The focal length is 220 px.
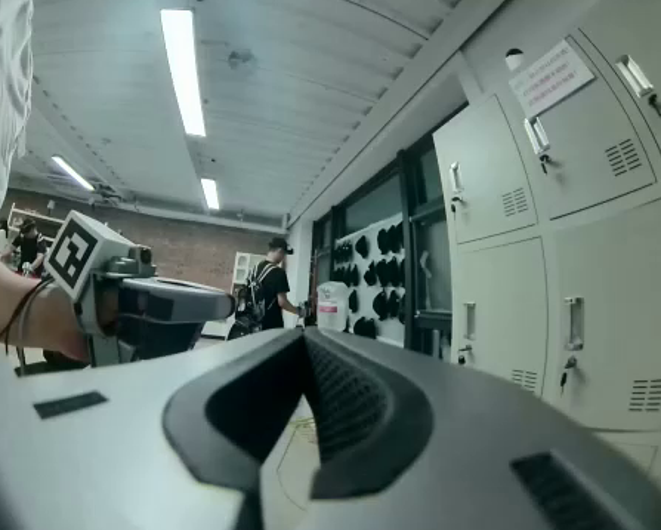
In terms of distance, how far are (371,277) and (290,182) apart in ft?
6.680

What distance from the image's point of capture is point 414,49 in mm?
1119

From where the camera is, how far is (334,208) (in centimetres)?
349.2

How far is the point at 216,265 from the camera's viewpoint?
455.8 cm

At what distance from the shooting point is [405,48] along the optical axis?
43.84 inches

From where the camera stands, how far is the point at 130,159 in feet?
7.945

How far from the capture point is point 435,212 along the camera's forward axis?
1623mm

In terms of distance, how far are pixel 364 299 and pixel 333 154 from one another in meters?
1.803

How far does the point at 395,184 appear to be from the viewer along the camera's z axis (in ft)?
7.498

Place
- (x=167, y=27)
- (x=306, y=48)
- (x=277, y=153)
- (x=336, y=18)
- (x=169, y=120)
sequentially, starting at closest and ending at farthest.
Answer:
(x=167, y=27)
(x=336, y=18)
(x=306, y=48)
(x=169, y=120)
(x=277, y=153)

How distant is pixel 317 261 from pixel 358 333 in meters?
1.824

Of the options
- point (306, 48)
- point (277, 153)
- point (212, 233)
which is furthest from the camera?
point (212, 233)

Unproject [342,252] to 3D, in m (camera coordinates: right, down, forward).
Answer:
(0.172, -0.176, 3.198)

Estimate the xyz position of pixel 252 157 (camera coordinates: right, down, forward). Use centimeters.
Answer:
(-104.6, -142.3, 262.0)

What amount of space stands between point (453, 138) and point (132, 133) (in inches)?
135.48

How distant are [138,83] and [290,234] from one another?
13.011ft

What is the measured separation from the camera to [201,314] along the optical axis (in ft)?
0.617

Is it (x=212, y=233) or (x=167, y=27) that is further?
(x=212, y=233)

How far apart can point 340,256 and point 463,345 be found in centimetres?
263.2

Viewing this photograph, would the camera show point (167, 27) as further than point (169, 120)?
No

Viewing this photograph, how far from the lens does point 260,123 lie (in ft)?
6.453

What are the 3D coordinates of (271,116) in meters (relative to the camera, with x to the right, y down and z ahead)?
(-0.578, -1.487, 1.858)

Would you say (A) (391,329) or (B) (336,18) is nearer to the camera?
(B) (336,18)
